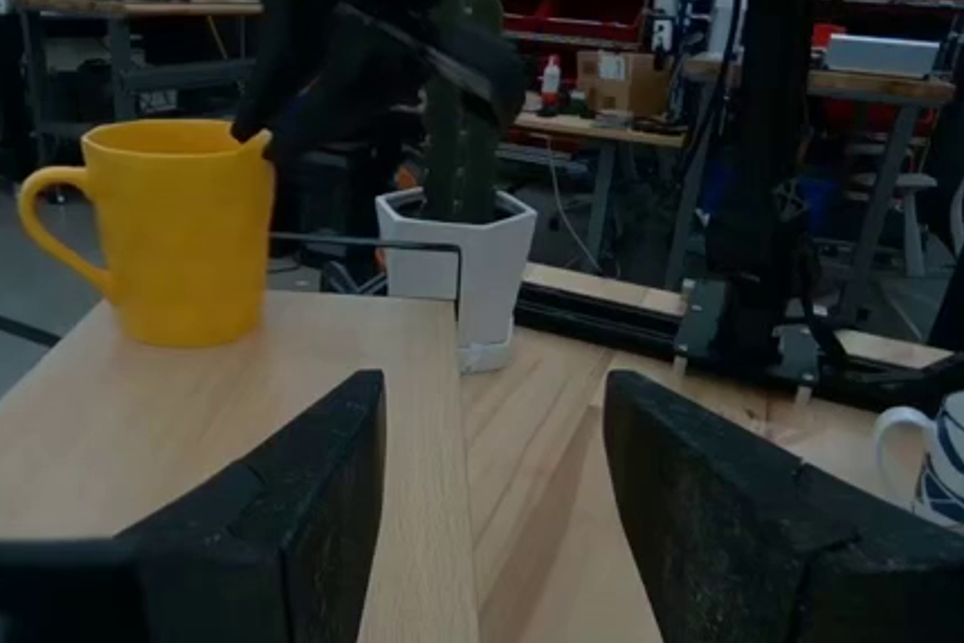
Q1. For alignment with the handle at pixel x=902, y=414, how should the TCP move sideways and vertically in the tool frame?
A. right 276 mm, down 175 mm B. left 276 mm, down 175 mm C. left 276 mm, up 175 mm D. right 276 mm, up 175 mm
A1. A

Q2. Tell me how much farther the gripper must advance to line up with the orange-yellow mug at pixel x=178, y=185.
A. 216 mm B. 355 mm
A2. A

Q3. Checking: how far is the handle at pixel x=902, y=414 from my camera right now?
A. 235 mm B. 861 mm C. 450 mm
A3. C

